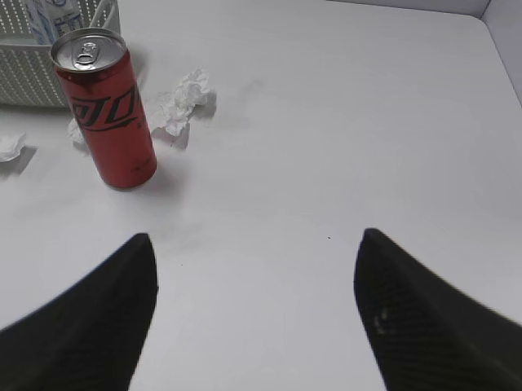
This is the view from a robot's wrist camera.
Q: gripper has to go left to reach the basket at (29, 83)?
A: yes
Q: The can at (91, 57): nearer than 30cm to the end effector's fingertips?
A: yes
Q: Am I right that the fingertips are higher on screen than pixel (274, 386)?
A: yes
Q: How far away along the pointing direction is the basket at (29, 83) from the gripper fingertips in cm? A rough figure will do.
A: approx. 32cm
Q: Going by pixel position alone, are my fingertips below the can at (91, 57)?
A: yes
